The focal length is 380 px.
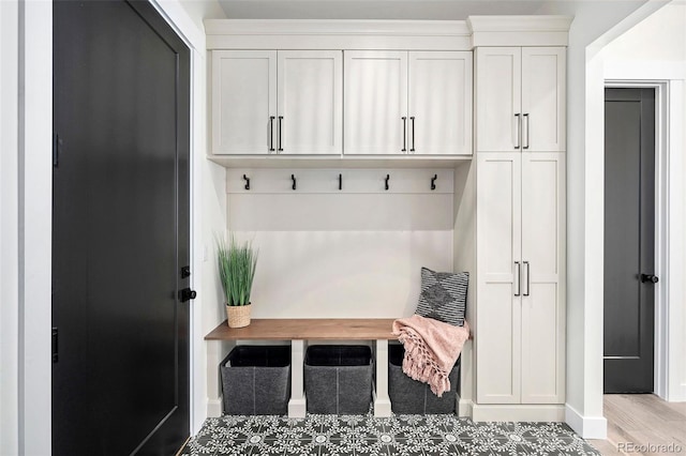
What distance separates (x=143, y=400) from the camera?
1.72 m

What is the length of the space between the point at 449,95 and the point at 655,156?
1605 millimetres

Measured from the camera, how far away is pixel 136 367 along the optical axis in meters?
1.67

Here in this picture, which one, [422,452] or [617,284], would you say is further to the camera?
[617,284]

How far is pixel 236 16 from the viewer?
8.89 feet

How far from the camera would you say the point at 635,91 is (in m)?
2.70

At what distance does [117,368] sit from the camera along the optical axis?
1531 millimetres

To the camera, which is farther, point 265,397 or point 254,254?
point 254,254

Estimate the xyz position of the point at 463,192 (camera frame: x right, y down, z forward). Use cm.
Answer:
(83, -25, 259)

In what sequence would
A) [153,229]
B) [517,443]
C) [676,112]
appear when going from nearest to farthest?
[153,229], [517,443], [676,112]

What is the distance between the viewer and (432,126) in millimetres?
2428

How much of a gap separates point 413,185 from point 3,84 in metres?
2.35

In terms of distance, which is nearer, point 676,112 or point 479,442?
point 479,442

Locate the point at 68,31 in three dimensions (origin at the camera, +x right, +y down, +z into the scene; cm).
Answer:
(-90, -64, 123)

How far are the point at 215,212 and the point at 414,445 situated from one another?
6.26 feet

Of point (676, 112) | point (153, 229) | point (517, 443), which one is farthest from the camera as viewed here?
point (676, 112)

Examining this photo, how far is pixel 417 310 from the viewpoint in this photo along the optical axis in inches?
106

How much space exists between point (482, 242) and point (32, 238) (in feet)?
7.23

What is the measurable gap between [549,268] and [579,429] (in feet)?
3.14

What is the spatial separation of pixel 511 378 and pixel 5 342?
248 centimetres

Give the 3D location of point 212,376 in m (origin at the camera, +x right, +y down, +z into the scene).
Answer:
(-0.84, 0.95, 2.43)

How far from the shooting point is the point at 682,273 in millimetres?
2654

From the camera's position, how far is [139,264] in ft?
5.54
